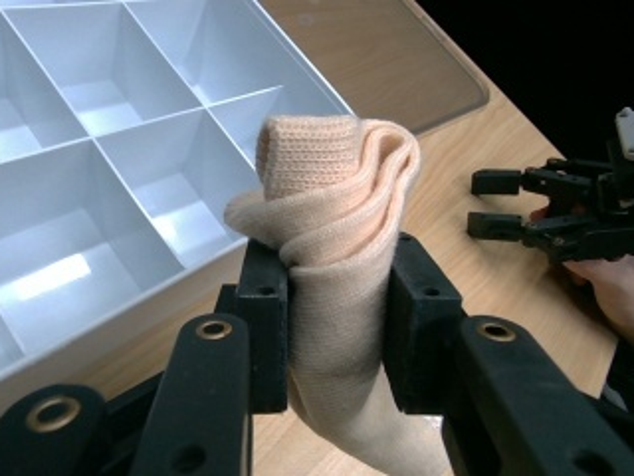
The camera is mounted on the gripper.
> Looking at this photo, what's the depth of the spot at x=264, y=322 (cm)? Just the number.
7.5
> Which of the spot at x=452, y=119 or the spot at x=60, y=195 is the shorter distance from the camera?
spot at x=60, y=195
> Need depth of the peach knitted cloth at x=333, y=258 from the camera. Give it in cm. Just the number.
8.3
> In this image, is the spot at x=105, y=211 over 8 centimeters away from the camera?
yes
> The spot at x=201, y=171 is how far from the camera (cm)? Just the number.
23.9
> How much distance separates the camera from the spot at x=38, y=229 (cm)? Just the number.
19.6
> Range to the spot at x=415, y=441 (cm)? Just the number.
10.5
